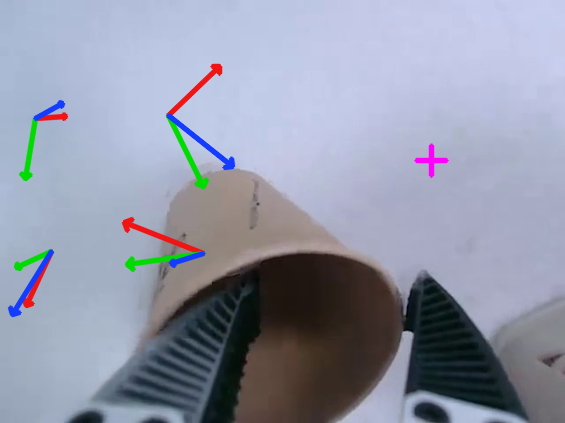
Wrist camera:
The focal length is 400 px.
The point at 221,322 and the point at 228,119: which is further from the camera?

the point at 228,119

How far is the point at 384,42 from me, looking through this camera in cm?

19.8 cm

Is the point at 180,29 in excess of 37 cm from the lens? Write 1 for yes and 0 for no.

0

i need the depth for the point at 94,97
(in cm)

19.4 cm

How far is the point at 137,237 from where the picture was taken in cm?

20.2 cm

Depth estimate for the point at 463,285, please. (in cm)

21.3 cm

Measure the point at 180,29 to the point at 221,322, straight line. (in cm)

15.4 cm

